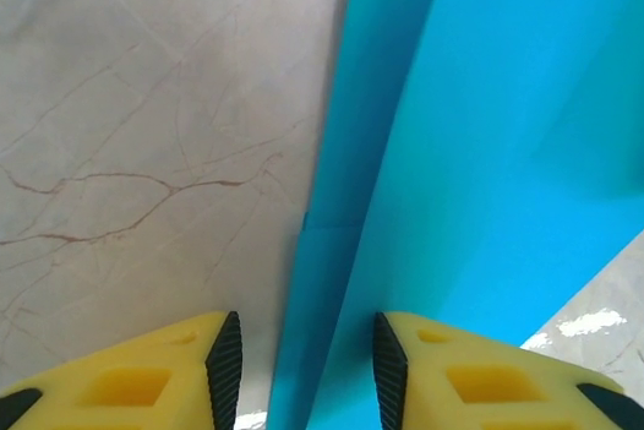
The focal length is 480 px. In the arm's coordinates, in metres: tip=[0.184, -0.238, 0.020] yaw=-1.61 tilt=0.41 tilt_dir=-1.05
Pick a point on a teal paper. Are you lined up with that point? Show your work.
Teal paper: at (528, 153)
Going straight down, the gripper lands at: (302, 329)
Error right in the image ≈ 0.052 m
Error up in the image ≈ 0.032 m
Image right, in the arm's axes = (cos(yaw), sin(yaw)) = (cos(-1.61), sin(-1.61)) = (-0.039, -0.999)
Image up, in the arm's axes = (-sin(yaw), cos(yaw)) = (0.999, -0.039)
Move = error right × image right + error up × image up = 0.052 × (-0.039, -0.999) + 0.032 × (0.999, -0.039) = (0.030, -0.053) m
Goal = tip + move = (0.184, -0.238) + (0.030, -0.053) = (0.214, -0.291) m
Length of the move = √(0.030² + (-0.053)²) = 0.061 m
Lined up (within 0.02 m)? 0.061 ≥ 0.02, so no
